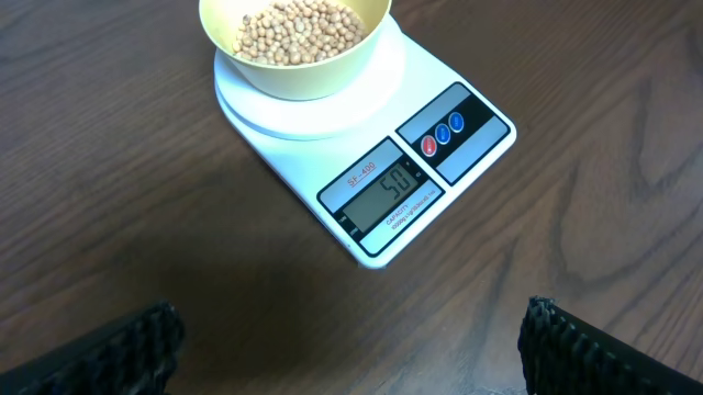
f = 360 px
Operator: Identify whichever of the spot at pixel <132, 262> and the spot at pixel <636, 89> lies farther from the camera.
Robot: the spot at pixel <636, 89>
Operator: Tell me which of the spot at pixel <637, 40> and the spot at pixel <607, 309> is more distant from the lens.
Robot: the spot at pixel <637, 40>
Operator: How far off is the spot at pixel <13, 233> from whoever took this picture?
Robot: 24.4 centimetres
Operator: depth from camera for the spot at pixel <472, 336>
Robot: 21.3 centimetres
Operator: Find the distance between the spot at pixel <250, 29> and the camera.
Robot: 24.9 centimetres
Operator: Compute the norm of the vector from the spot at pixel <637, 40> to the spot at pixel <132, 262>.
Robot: 44.4 centimetres
